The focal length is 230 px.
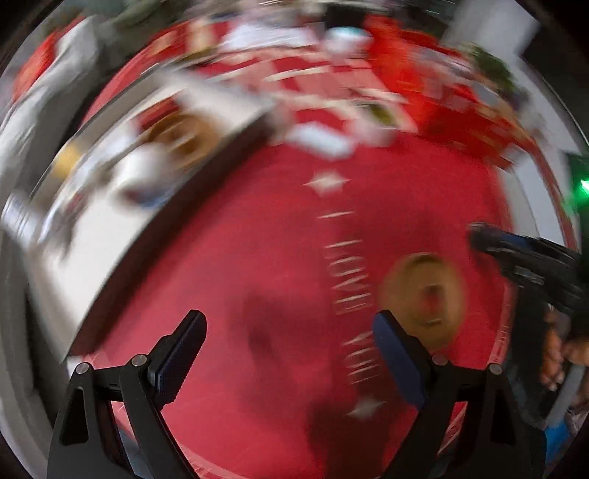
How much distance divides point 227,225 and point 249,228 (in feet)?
0.058

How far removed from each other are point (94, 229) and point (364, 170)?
0.832 feet

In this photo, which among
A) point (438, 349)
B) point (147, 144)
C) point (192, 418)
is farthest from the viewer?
point (147, 144)

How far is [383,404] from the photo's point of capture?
0.136 metres

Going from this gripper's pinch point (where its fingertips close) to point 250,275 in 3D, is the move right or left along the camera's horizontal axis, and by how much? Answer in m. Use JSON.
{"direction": "left", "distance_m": 0.027}

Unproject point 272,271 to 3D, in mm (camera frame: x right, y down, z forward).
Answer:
(-11, 14, 159)

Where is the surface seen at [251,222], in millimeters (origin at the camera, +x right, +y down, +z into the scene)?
(-28, -22, 167)

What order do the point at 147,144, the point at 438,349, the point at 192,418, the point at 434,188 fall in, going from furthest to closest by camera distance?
the point at 434,188 > the point at 147,144 > the point at 438,349 > the point at 192,418

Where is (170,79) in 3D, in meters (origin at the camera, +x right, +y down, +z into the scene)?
(-0.161, -0.235, 0.209)

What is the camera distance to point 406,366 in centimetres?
7.0

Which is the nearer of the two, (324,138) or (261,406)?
(261,406)

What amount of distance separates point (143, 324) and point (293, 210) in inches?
5.79

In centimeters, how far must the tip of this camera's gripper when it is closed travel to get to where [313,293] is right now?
3.2

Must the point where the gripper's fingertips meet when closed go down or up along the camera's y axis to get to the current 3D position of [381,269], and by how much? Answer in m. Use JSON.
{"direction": "up", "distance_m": 0.021}

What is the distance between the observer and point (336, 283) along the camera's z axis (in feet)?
0.525

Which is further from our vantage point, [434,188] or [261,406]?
[434,188]

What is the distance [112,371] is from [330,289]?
0.141 meters

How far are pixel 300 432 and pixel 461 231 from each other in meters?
0.235

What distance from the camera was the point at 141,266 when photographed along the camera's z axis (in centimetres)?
15.1

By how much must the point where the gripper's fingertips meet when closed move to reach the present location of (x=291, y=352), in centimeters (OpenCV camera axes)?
(0.1, 3.4, 1.4)

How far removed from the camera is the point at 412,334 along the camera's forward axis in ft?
0.495

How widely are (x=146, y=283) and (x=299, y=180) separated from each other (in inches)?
5.83

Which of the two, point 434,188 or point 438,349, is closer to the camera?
point 438,349

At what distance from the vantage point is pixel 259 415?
0.129 m

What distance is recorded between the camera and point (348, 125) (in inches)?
8.11

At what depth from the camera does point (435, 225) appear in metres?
0.182

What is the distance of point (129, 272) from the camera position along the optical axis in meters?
0.147
